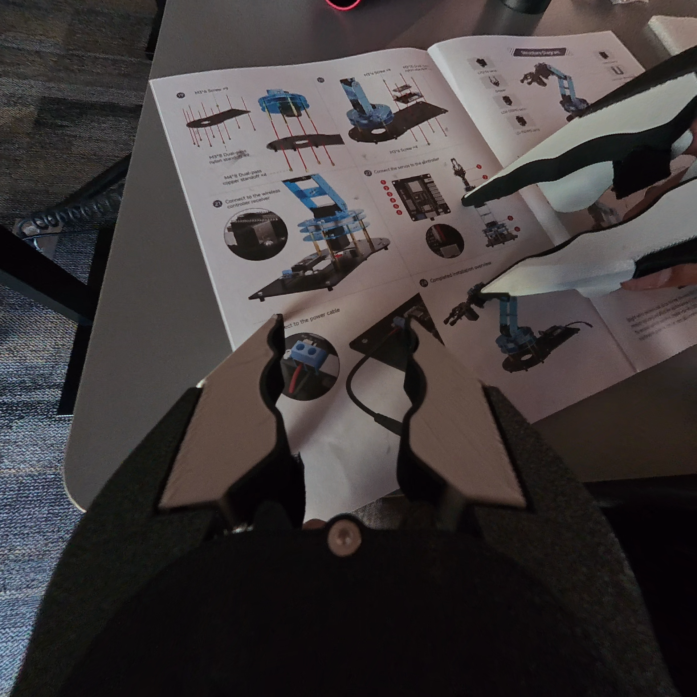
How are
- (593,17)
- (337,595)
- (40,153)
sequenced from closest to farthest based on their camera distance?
(337,595) → (593,17) → (40,153)

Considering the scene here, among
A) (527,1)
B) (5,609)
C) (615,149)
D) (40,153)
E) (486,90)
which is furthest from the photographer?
(40,153)

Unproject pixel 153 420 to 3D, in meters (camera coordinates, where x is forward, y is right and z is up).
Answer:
(0.132, -0.089, -0.033)

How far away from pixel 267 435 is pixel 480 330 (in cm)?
13.8

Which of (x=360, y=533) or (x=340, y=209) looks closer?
(x=360, y=533)

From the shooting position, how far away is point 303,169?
0.186m

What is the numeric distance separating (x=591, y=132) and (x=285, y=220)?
0.167 meters

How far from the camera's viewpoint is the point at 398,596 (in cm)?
4.5

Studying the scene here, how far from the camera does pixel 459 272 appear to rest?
0.583 feet

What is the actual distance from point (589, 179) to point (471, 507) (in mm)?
208

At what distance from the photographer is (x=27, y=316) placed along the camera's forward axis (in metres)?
0.802

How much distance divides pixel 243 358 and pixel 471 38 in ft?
1.093

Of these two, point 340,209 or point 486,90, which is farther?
point 486,90

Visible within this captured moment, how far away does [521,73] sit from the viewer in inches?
9.55

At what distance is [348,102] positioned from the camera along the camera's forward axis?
0.210 m

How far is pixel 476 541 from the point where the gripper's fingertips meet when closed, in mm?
114

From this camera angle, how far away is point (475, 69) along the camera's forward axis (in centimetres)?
23.6

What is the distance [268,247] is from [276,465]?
0.133m

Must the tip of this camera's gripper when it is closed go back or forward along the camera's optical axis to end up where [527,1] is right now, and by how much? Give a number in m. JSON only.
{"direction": "forward", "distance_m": 0.116}

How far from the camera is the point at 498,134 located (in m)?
0.218

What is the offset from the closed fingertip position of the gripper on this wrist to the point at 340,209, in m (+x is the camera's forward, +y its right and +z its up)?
(0.028, -0.005, 0.072)

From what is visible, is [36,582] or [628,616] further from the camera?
[36,582]

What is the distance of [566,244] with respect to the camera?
141 millimetres

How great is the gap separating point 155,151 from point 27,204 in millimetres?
1184

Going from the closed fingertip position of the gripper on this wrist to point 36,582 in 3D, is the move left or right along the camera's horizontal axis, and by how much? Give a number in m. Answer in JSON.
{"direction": "left", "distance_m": 0.683}

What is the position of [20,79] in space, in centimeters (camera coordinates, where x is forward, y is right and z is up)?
(104.0, -116.6, 95.6)

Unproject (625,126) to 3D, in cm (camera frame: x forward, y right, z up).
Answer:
(14.1, 13.4, 10.7)
